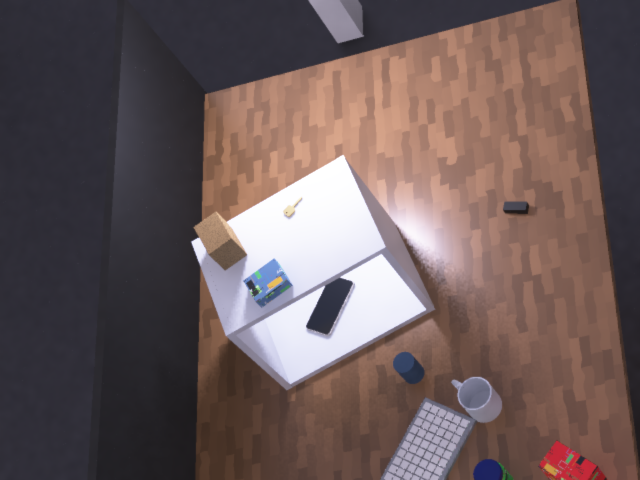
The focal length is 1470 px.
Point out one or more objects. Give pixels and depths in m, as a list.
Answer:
- phone (330,306): 3.338 m
- block (515,207): 3.271 m

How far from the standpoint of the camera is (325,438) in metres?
3.218

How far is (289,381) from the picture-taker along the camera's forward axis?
10.829 ft

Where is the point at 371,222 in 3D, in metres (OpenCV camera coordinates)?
(0.106, -0.036, 3.045)

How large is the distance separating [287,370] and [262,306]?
1.012 feet

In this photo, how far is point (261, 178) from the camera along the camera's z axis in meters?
3.615

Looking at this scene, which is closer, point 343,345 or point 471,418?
point 471,418

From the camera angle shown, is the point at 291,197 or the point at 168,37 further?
the point at 168,37

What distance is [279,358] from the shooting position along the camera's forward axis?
3.332m

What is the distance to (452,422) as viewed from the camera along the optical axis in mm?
3100

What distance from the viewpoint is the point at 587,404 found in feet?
9.889

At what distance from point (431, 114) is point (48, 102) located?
2087mm

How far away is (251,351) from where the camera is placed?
10.297 ft

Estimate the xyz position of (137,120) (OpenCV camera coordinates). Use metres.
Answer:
(-0.422, -0.276, 3.405)

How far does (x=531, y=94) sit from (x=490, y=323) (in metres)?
0.578

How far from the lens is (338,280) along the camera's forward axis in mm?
3361

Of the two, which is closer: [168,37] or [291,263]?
[291,263]

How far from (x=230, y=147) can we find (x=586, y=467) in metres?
1.343
